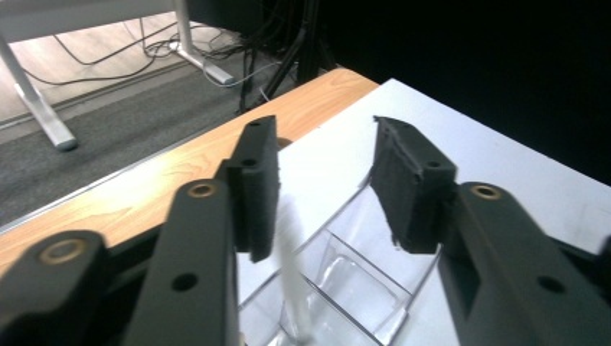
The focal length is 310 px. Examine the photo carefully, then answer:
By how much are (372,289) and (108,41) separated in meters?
2.081

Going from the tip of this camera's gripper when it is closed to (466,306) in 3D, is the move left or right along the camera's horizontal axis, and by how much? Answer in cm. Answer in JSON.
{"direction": "right", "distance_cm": 3.2}

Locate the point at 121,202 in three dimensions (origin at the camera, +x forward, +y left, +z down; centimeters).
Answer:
(31.4, 18.5, 3.0)

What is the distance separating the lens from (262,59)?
6.103ft

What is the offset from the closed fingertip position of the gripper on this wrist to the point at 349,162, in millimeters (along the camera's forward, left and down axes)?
(259, -47, -8)

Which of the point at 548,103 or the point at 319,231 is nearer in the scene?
the point at 319,231

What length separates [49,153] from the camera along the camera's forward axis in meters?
1.145

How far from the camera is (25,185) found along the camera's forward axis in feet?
3.402

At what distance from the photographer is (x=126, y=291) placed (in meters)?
0.064

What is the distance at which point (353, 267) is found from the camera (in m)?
0.274

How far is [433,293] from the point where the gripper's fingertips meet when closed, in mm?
217

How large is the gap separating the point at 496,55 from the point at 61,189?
1.412 m

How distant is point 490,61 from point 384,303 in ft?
2.867

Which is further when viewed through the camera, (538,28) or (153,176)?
(538,28)

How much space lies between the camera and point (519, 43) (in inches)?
31.60

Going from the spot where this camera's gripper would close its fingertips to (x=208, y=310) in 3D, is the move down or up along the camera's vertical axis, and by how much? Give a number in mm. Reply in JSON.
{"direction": "down", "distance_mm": 26}

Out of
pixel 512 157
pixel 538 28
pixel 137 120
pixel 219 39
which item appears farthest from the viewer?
pixel 219 39

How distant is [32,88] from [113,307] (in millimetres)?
1619

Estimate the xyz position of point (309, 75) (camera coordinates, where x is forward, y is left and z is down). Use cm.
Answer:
(153.2, -1.7, -47.7)

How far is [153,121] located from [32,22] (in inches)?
20.50

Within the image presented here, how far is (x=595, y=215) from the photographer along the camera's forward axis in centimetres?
35.8

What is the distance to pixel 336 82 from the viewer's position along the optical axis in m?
0.531

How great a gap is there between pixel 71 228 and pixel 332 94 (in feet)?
1.250

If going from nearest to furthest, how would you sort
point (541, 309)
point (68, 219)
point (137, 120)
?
point (541, 309) → point (68, 219) → point (137, 120)

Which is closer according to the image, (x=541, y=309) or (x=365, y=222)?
(x=541, y=309)

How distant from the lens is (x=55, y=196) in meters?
1.023

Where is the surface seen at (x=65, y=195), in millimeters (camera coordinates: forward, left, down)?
(1030, 797, 74)
